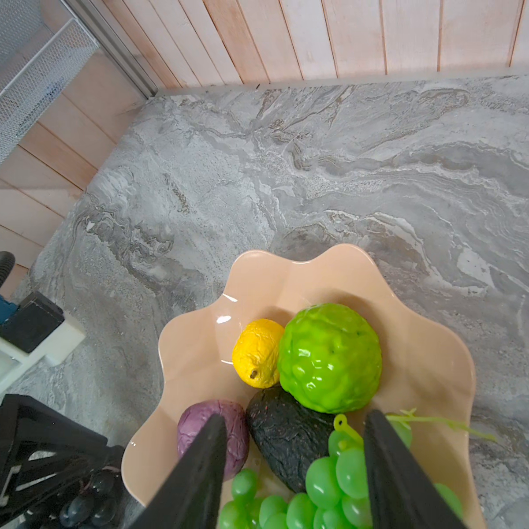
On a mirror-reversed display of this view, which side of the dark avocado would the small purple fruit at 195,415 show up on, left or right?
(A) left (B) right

B

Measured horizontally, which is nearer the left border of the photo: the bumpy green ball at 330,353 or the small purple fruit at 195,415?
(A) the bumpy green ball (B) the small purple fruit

B

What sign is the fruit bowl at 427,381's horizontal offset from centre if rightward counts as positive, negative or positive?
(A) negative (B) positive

B

